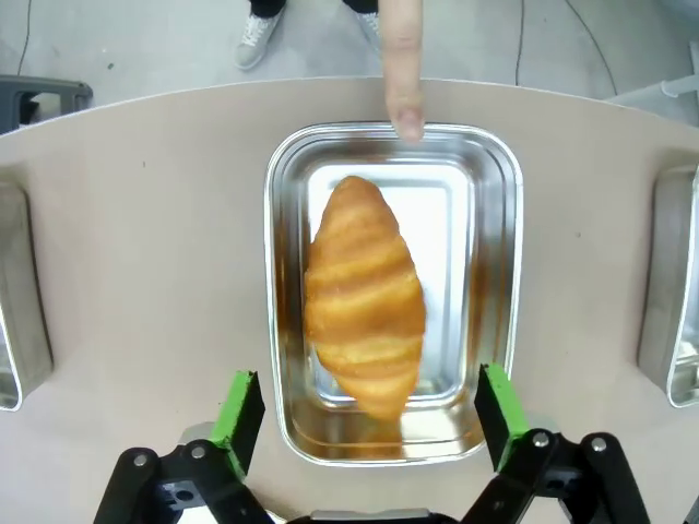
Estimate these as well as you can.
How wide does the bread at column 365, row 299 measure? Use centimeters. About 6.4 cm
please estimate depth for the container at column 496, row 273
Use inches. About 8.3 in
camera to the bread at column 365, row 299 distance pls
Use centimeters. About 19.8 cm
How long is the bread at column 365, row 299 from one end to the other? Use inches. About 5.1 in
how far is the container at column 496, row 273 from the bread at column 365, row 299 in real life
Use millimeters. About 77 mm
